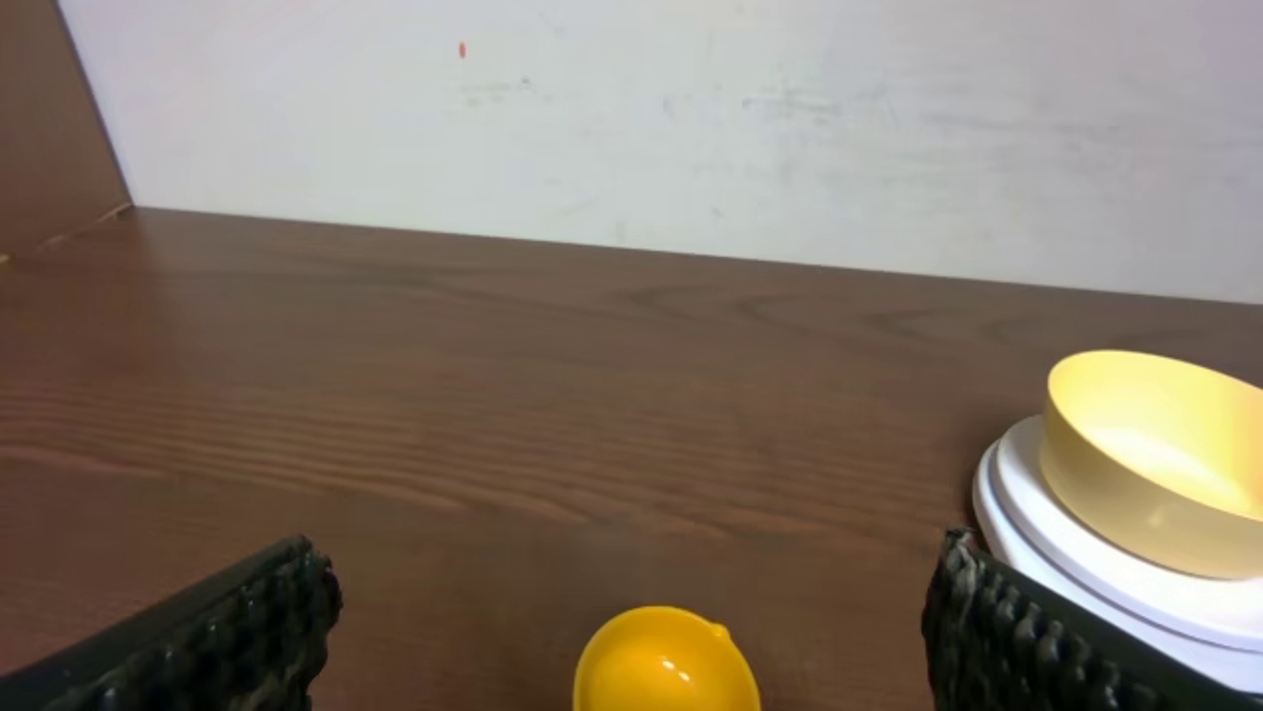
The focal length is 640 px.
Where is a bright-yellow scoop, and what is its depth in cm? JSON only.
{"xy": [666, 664], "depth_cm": 24.4}
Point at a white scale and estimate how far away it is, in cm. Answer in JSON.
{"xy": [1106, 575], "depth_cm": 26.8}
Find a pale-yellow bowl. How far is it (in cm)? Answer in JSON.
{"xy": [1159, 459], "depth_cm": 31.2}
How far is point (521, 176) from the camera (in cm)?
59.1
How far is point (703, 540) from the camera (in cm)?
31.6
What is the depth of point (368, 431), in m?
0.368
